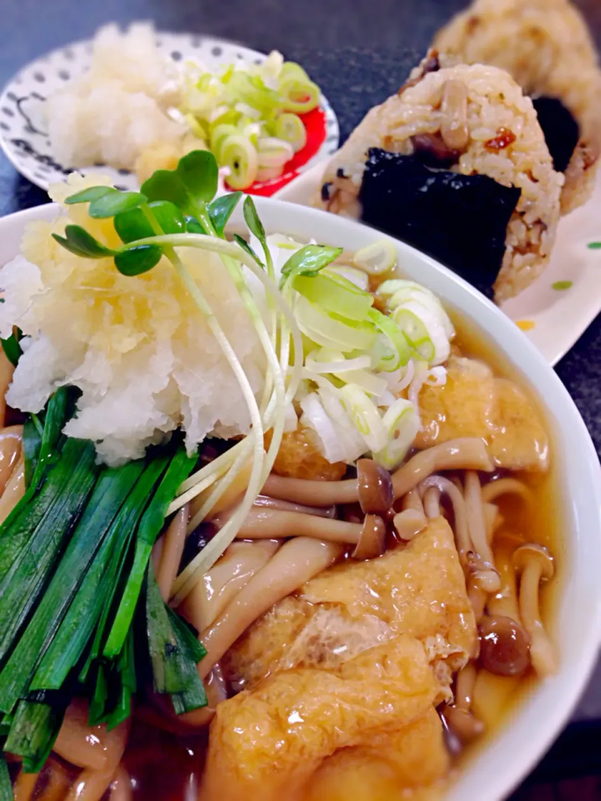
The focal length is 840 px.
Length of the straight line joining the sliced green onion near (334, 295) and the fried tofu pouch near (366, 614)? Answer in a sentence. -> The direct distance between the sliced green onion near (334, 295) and the fried tofu pouch near (366, 614) works out to 9.0 cm.
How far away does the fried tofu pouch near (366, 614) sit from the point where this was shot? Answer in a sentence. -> Seen from the camera, the fried tofu pouch near (366, 614) lies at a depth of 21.4 cm.
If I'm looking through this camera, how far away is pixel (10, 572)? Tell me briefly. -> The camera is separated from pixel (10, 572) by 20.0 cm.
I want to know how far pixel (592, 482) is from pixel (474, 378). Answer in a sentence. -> A straight line from pixel (592, 482) to pixel (474, 378) would be 5.1 cm long.
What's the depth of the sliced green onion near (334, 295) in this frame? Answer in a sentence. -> The distance from the camera to the sliced green onion near (334, 295) is 24.1 cm.
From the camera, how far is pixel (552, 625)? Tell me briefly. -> The depth of pixel (552, 625) is 21.9 cm.
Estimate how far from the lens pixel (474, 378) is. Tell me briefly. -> The depth of pixel (474, 378) is 26.4 cm.
